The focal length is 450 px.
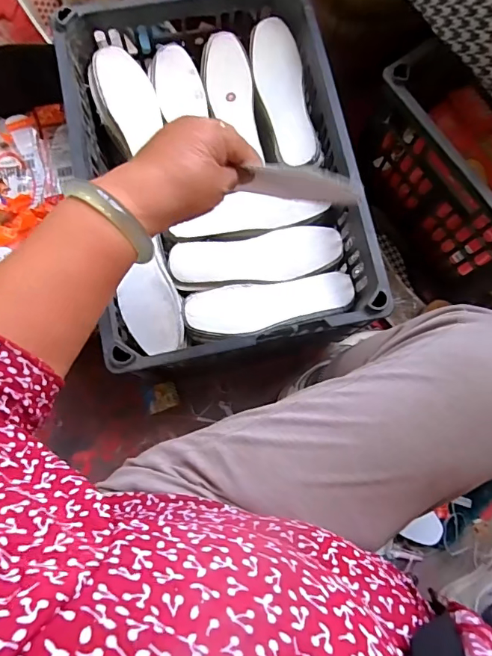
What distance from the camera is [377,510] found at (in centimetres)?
34.4

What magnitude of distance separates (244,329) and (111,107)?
368 mm

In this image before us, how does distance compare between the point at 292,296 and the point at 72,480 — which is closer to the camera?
the point at 72,480

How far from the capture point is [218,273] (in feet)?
2.029

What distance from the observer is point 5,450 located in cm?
24.5

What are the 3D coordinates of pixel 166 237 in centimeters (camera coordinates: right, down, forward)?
(-11.3, -12.8, 63.9)

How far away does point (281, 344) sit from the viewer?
80.9 centimetres

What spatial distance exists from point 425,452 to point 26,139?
817mm

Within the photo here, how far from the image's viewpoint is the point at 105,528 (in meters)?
0.208

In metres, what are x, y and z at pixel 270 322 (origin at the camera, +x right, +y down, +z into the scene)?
(0.033, -0.008, 0.604)

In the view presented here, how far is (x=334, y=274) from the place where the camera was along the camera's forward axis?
61.9cm

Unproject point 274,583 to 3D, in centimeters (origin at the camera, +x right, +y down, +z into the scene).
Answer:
(1.3, 11.3, 19.9)

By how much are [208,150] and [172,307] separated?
0.284 metres

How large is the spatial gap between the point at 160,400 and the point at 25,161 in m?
0.481

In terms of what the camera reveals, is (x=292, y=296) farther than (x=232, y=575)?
Yes

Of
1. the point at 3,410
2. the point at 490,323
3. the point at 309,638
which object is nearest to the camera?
the point at 309,638

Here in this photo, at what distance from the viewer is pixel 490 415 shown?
32.4 cm

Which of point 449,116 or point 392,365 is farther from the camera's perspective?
point 449,116

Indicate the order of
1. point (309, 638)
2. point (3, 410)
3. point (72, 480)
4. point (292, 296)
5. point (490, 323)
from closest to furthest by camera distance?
point (309, 638), point (72, 480), point (3, 410), point (490, 323), point (292, 296)

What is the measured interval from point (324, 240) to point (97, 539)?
0.506 metres

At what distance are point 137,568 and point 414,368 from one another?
0.249 metres

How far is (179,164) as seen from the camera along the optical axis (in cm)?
31.1

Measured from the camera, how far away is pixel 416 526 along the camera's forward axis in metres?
0.742
